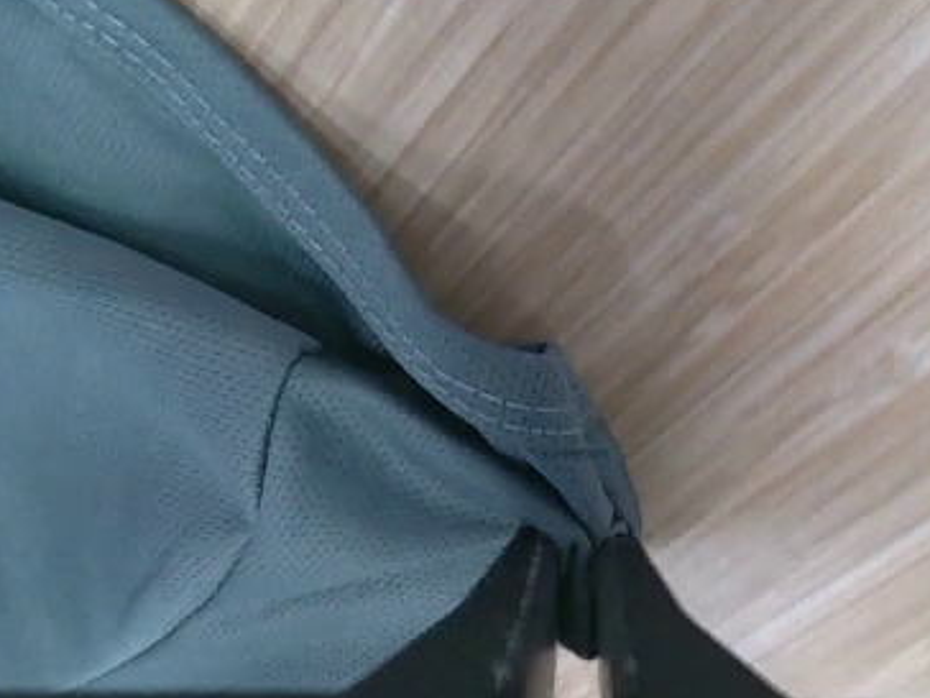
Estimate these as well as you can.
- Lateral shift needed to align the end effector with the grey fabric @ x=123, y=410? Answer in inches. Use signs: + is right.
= -2.8
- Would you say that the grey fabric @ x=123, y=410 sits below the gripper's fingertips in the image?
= no
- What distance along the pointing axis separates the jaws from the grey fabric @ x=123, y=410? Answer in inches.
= 0.9
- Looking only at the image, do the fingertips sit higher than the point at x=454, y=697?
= yes
